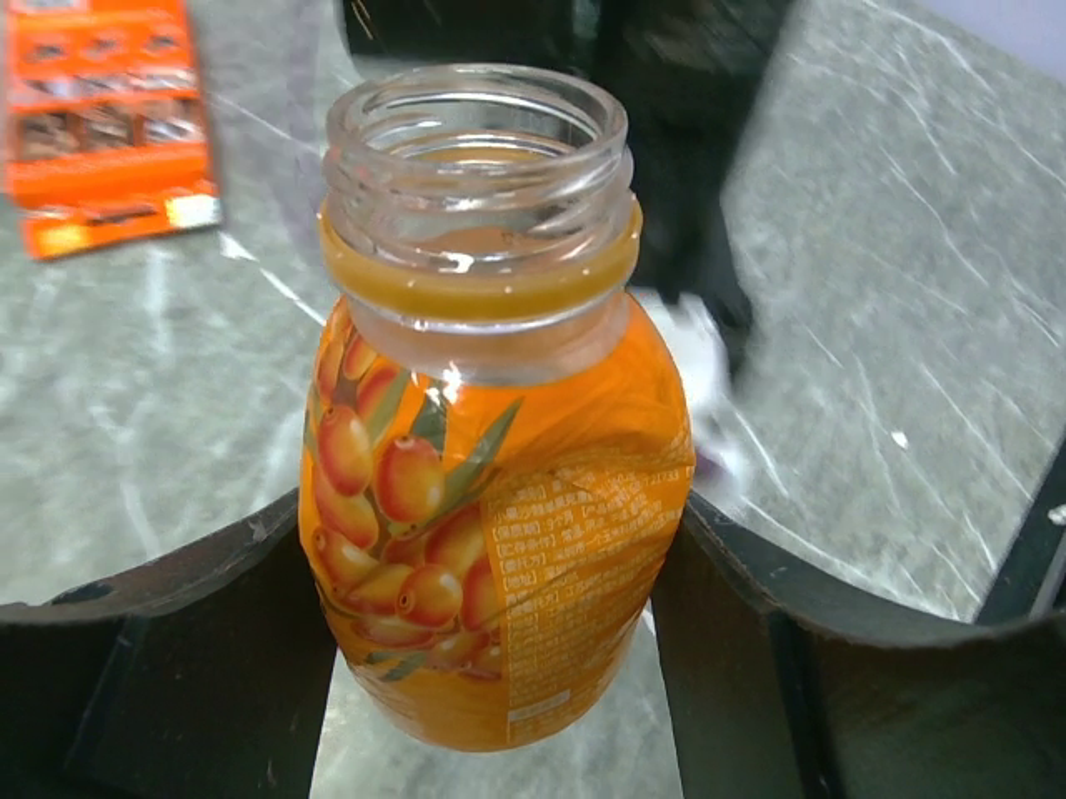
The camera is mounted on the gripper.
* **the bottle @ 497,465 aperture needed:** 0.057 meters.
